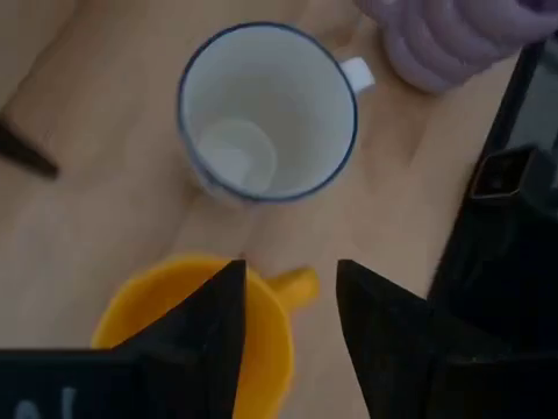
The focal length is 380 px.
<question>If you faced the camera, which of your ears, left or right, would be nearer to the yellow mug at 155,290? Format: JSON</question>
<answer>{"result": "right"}</answer>
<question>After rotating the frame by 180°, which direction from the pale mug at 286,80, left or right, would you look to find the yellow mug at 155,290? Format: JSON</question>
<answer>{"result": "right"}</answer>
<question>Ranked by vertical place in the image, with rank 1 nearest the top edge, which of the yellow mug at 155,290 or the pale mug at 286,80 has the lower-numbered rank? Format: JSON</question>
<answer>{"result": "the pale mug"}</answer>
